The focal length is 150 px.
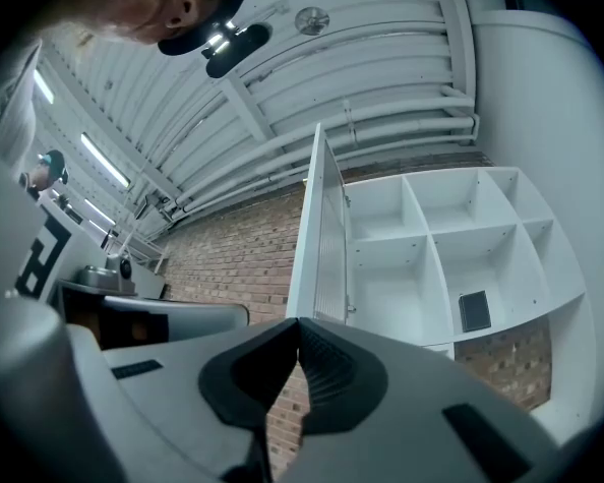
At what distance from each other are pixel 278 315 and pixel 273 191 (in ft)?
4.013

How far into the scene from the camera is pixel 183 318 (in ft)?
0.242

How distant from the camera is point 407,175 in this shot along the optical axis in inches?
22.35

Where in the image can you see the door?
(318,243)

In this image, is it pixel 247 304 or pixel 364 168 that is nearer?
pixel 247 304

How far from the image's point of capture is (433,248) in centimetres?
37.4

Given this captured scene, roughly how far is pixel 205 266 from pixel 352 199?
1.401 meters

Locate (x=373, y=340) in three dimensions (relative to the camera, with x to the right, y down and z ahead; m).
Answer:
(0.039, 0.054, 0.071)

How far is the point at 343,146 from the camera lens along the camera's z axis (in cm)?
108.8

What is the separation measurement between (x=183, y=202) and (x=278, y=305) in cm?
209.1

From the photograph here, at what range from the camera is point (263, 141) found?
1.266 meters

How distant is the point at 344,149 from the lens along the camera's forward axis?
1.123m

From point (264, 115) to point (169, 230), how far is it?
2.918 meters

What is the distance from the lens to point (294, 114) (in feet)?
3.977

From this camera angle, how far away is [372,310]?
1.842ft

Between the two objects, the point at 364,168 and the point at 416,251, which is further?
the point at 364,168

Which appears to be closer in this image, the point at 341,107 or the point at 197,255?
the point at 341,107

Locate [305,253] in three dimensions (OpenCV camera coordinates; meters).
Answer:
(0.005, 0.016, 0.200)
